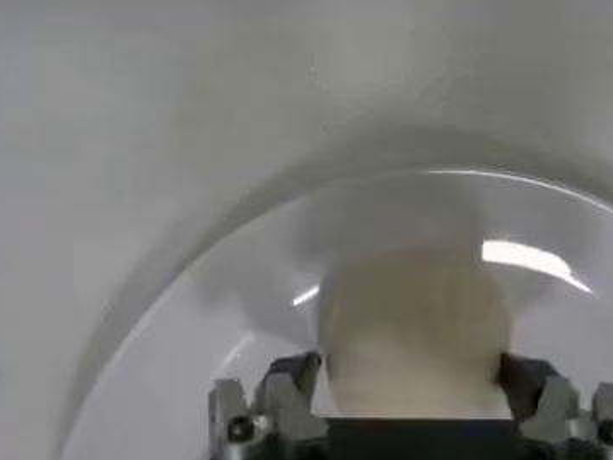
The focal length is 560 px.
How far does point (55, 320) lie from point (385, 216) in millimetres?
146

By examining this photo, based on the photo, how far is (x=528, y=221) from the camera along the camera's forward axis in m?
0.222

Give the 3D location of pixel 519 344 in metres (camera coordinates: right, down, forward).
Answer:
(0.093, 0.050, 0.234)

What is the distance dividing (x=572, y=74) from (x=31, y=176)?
9.66 inches

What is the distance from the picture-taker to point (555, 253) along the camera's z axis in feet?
0.747

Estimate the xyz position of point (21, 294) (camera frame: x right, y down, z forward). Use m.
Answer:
(-0.119, 0.027, 0.252)

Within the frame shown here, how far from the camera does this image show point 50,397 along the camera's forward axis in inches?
9.76

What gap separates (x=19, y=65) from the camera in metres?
0.259

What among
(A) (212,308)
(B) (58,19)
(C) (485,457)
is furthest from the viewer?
(B) (58,19)

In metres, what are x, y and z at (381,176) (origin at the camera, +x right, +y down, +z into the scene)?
(0.030, -0.021, 0.221)

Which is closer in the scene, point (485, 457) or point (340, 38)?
point (485, 457)

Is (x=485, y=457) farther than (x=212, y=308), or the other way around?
(x=212, y=308)

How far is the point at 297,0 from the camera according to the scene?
255mm

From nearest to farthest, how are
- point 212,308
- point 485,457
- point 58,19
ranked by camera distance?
point 485,457
point 212,308
point 58,19

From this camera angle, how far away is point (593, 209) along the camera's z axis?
0.214 meters

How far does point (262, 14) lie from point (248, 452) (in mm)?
189

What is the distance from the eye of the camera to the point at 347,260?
0.228 metres

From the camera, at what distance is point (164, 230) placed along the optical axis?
251 millimetres

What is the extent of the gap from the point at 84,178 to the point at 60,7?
0.250ft

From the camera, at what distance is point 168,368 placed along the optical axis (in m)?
0.228

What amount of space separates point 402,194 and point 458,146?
45 mm

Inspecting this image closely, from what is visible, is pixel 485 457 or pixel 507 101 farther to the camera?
pixel 507 101

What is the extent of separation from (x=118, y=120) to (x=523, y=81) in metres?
0.182
